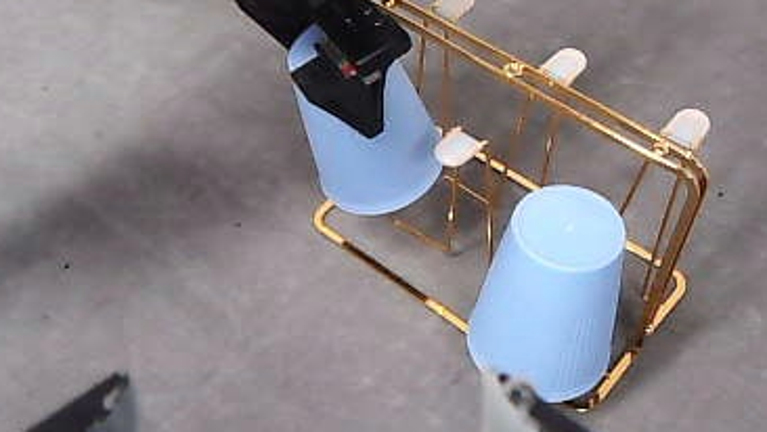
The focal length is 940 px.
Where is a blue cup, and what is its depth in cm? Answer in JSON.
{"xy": [543, 317], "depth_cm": 48.4}
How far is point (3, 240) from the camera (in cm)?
66.5
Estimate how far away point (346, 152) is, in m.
0.513
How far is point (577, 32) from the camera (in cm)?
76.8
